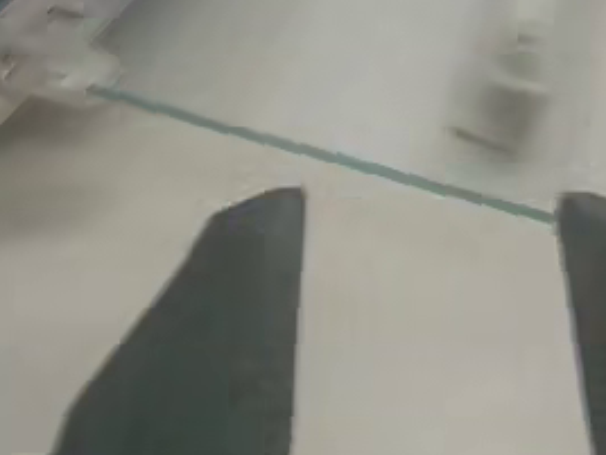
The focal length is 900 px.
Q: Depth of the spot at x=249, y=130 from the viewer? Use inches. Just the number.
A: 9.5
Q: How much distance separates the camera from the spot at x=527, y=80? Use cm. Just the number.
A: 26.1
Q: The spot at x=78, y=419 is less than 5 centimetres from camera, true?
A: No
